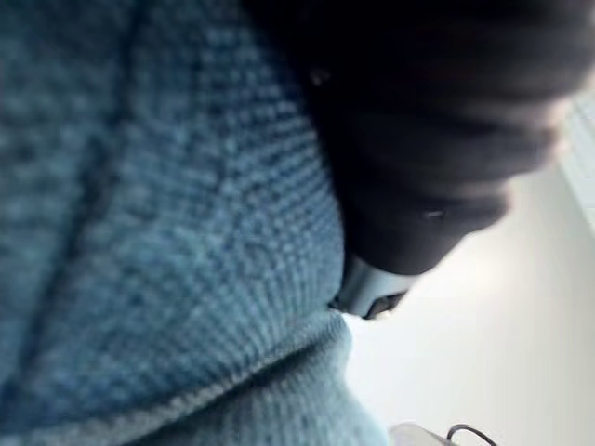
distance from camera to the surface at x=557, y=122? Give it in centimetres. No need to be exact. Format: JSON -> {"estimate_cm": 5}
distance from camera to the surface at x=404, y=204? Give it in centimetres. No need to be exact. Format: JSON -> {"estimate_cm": 6}
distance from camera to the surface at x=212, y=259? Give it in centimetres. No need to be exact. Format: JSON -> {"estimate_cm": 5}
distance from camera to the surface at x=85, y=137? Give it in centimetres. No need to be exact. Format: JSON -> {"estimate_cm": 4}
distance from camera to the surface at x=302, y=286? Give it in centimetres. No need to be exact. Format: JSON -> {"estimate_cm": 8}
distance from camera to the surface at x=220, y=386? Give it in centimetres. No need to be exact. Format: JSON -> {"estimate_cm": 6}
